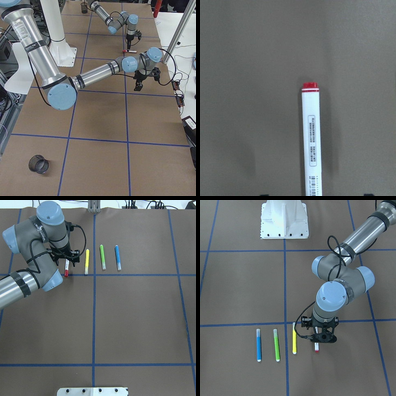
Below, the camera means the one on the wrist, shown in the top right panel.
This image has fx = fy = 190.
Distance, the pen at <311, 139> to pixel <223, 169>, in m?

0.090m

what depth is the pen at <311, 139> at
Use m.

0.168m

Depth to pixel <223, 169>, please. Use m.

0.183m

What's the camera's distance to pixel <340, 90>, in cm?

18.2cm

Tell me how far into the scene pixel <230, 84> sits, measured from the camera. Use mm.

183mm

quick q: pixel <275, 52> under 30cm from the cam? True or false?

true

